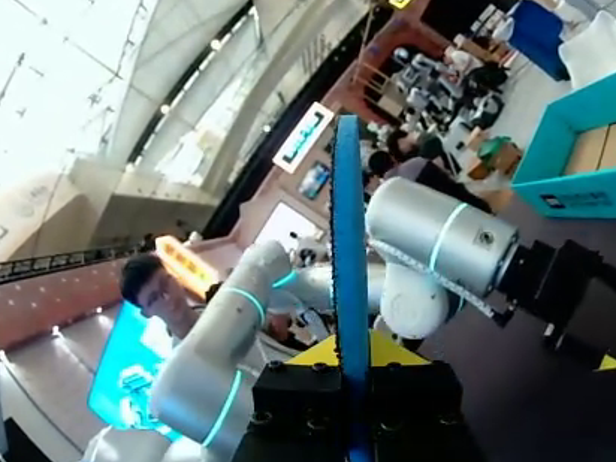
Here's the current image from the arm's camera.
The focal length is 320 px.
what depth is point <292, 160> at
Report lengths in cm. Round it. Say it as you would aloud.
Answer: seven hundred twenty-nine centimetres
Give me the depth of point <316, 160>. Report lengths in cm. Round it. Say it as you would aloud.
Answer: seven hundred twenty-one centimetres
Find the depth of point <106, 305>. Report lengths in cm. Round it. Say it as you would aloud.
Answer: three hundred nine centimetres
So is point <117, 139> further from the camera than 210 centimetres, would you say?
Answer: yes
